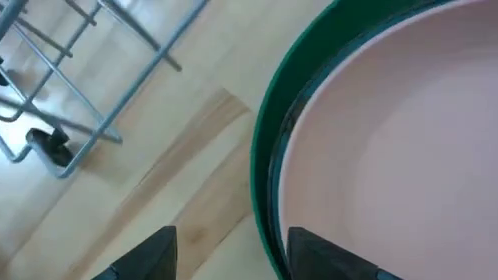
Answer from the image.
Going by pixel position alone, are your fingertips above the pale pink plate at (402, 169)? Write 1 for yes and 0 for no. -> 0
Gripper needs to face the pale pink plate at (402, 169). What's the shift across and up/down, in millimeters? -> 99 millimeters to the right and 2 millimeters up
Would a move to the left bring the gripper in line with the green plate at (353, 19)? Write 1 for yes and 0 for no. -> 0
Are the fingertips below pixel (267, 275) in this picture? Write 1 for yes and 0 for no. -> 0
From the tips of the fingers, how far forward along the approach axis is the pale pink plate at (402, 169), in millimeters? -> 73 millimeters
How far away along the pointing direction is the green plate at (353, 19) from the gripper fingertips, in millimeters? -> 118 millimeters
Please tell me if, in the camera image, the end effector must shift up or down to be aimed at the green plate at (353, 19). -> Up
